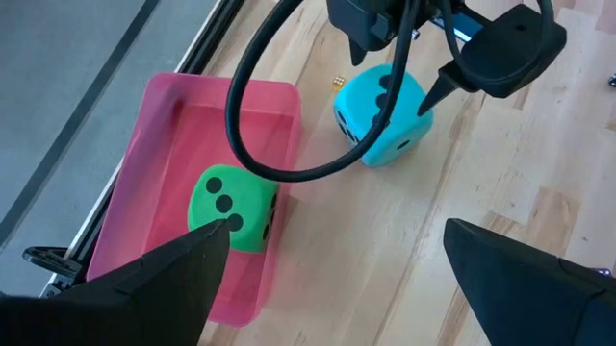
Query: Were the green die located at 234,195 swapped with the teal die located at 360,99, would the green die located at 234,195 move toward the left side of the frame?
Result: No
Query: If this photo were mirrored horizontally, which would appear on the right, the green die located at 234,195 or the teal die located at 360,99?
Result: The green die
Query: Would swinging the camera left bring the pink tray located at 178,144 closer to the middle of the image?
Result: Yes
